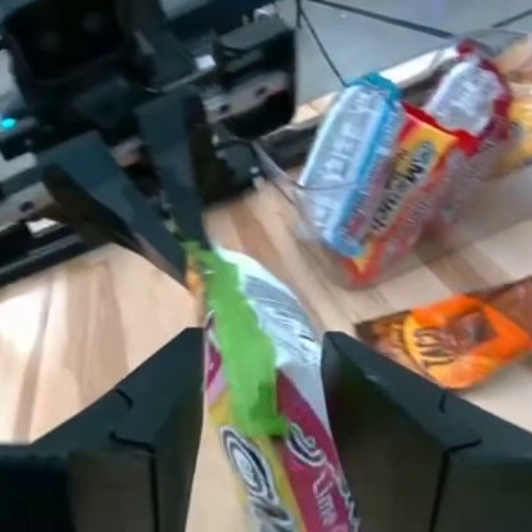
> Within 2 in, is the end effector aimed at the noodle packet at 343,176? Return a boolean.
False
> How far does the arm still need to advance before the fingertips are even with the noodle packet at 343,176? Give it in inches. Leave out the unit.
10.4
